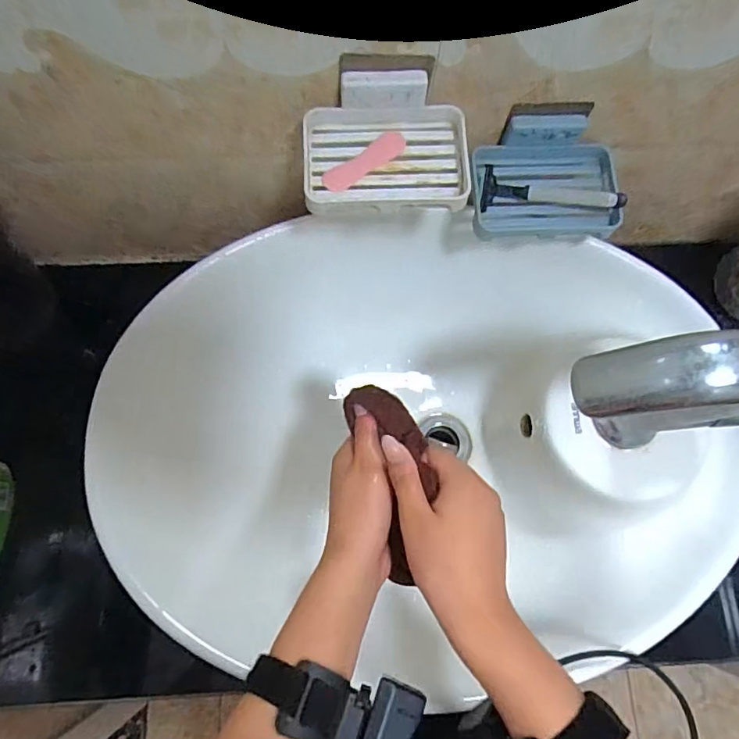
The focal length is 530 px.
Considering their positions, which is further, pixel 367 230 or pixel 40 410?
pixel 40 410

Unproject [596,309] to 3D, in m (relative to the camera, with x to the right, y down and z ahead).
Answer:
(0.226, -0.060, 0.531)

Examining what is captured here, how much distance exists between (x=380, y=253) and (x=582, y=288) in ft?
0.673

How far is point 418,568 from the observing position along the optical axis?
0.318 m

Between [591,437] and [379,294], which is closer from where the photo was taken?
[591,437]

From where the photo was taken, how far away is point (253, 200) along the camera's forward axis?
1.769ft

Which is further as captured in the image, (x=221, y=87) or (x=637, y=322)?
(x=637, y=322)

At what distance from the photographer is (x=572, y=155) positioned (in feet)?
1.560

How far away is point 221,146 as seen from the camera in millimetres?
465

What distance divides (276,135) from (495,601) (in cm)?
39.2

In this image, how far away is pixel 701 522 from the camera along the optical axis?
1.483 ft

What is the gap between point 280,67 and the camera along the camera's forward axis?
0.390 meters

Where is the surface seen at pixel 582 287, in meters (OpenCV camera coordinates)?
(0.213, -0.082, 0.531)

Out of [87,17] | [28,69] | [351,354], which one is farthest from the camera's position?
[351,354]

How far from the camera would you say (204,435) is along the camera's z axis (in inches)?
20.09

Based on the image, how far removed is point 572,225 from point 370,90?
20.9cm

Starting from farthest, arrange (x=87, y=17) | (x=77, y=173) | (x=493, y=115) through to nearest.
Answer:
(x=77, y=173), (x=493, y=115), (x=87, y=17)

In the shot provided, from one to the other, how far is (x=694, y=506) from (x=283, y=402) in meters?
0.395

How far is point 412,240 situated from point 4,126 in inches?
14.19

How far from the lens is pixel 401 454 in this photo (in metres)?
0.339

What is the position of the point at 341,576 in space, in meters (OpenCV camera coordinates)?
(-0.017, 0.125, 0.321)

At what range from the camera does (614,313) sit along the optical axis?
1.721 feet

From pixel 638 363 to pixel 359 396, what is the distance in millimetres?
181
